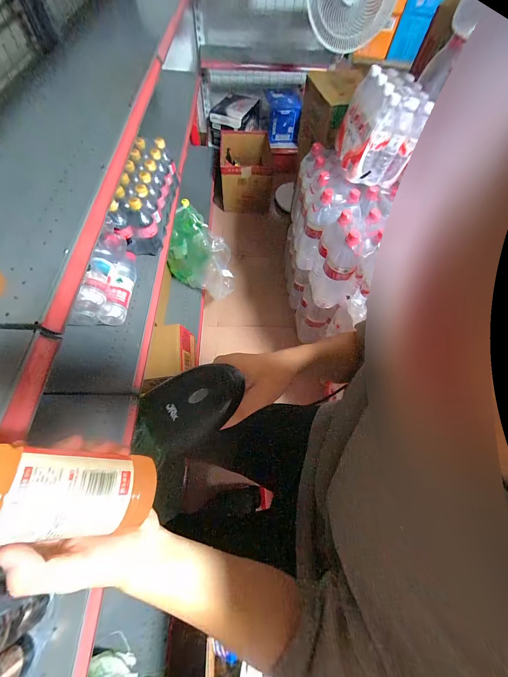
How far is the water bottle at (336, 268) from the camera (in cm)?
90.0
